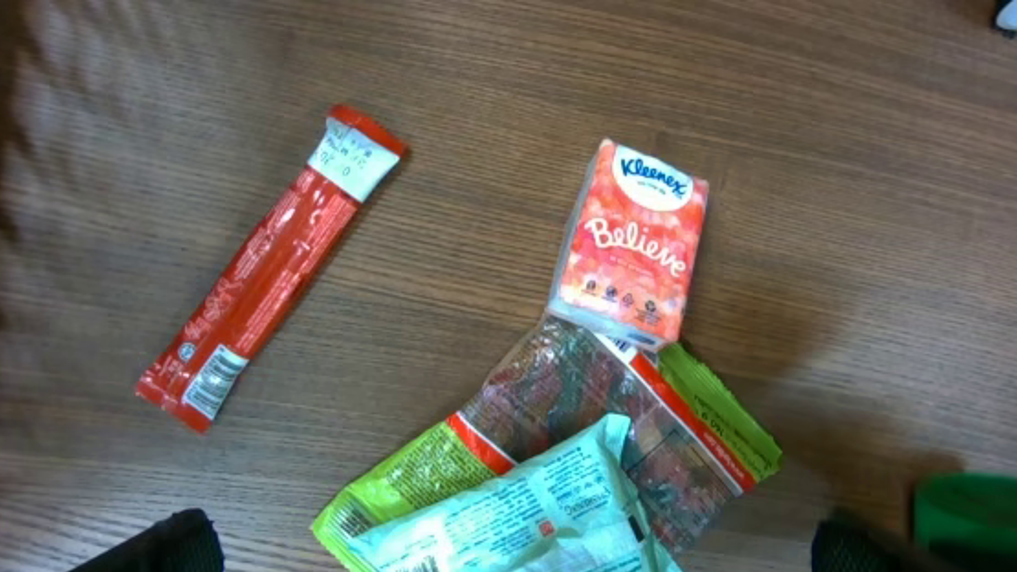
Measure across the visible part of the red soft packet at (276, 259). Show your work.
Actual size ≈ 15.3 cm
Edge pixels: (168, 412), (374, 122)
Size in pixels = √((374 - 168)² + (412 - 122)²) = 356 px
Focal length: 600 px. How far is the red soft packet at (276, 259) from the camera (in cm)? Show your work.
Depth = focal length × actual size / size in pixels = 600 × 15.3 / 356 = 25.8 cm
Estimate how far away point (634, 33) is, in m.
0.266
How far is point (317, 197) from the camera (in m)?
0.244
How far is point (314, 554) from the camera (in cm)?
27.5
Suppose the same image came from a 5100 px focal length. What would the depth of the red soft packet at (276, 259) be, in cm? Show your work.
Depth = focal length × actual size / size in pixels = 5100 × 15.3 / 356 = 219.2 cm
